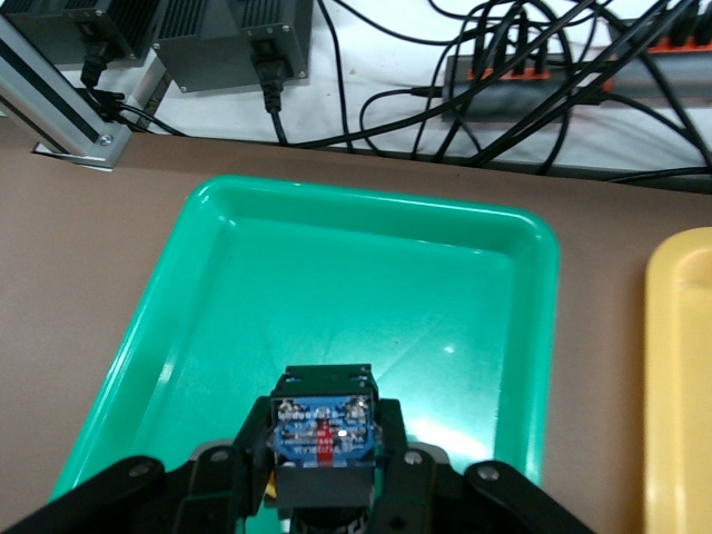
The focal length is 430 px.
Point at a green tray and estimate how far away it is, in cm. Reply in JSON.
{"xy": [278, 275], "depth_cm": 29.9}
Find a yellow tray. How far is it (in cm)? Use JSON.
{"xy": [679, 308], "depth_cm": 22.2}
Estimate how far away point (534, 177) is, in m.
0.297
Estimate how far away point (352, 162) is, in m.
0.329
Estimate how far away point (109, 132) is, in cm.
37.4
